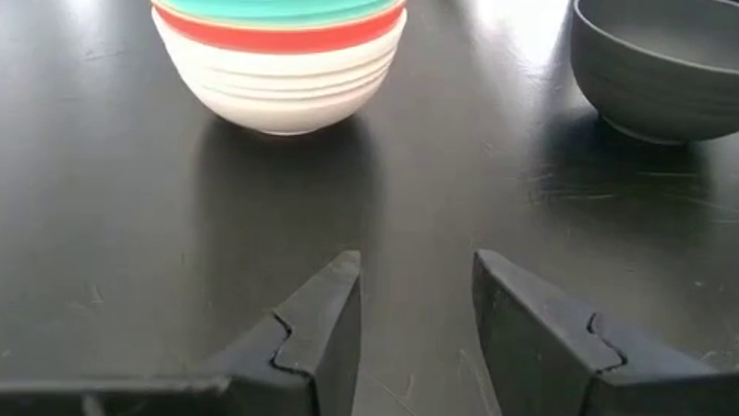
### Pick the farther one: pixel (341, 282) or pixel (21, 31).
pixel (21, 31)

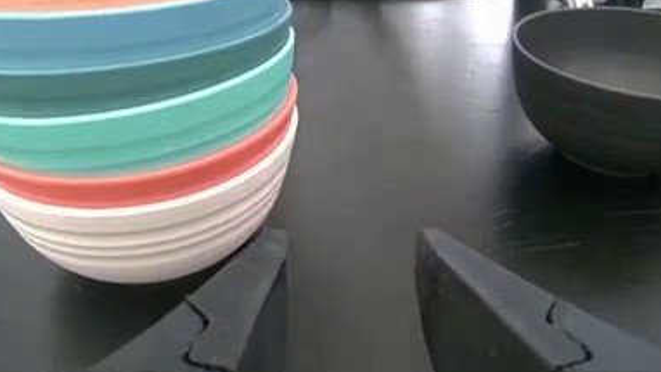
### Pick the farther one: pixel (327, 236) or pixel (224, 232).
pixel (327, 236)

